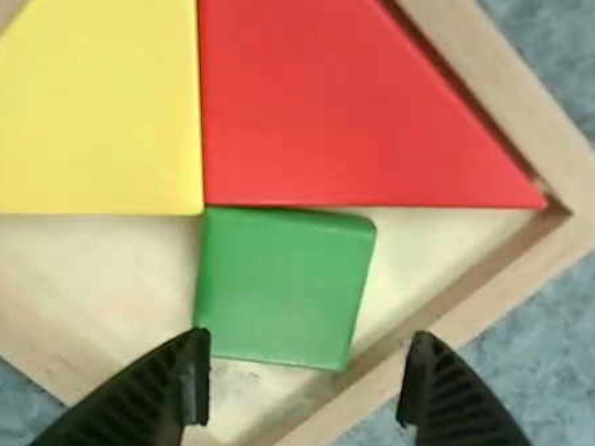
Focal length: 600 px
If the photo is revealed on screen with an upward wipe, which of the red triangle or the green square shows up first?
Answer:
the green square
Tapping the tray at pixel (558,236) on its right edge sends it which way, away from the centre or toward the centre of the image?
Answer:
toward the centre
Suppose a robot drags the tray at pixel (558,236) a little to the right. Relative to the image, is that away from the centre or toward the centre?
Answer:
away from the centre
